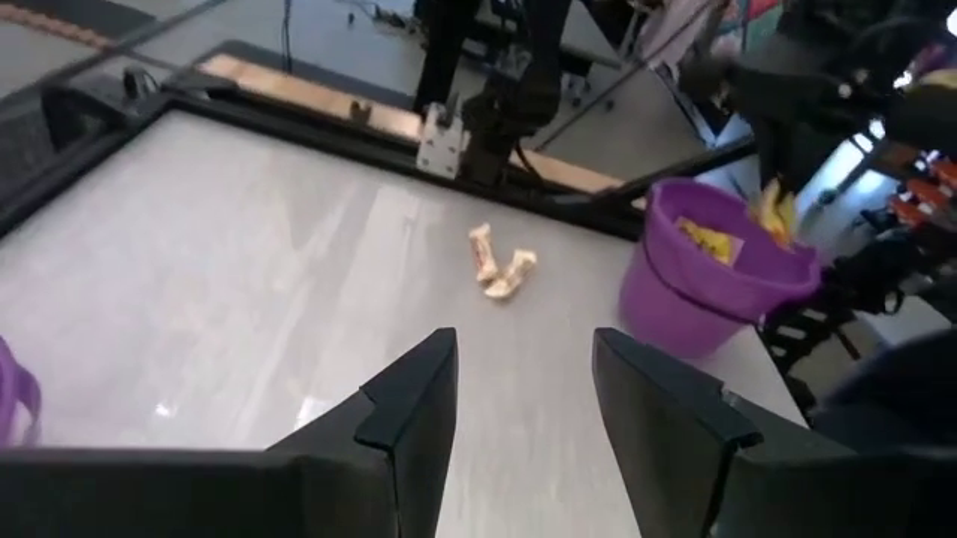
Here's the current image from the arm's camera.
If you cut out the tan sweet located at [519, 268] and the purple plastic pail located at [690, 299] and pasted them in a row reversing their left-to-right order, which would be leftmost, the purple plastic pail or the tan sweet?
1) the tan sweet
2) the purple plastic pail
2
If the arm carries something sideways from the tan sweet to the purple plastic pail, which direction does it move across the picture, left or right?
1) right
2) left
1
